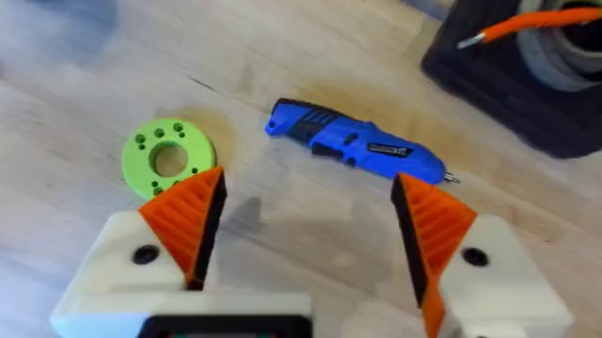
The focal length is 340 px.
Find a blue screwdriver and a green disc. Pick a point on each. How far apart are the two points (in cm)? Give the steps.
Blue screwdriver: pixel (343, 139), depth ≈ 36.6 cm
Green disc: pixel (166, 131), depth ≈ 35.5 cm
Difference in the image plane ≈ 18.5 cm
Depth difference = 36.6 - 35.5 = 1.1 cm
Straight-line distance = sqrt(difference in the image plane^2 + depth difference^2) = sqrt(18.5^2 + 1.1^2) = 18.5 cm
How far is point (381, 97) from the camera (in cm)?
42.6
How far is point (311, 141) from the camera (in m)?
0.370
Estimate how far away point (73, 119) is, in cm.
36.0
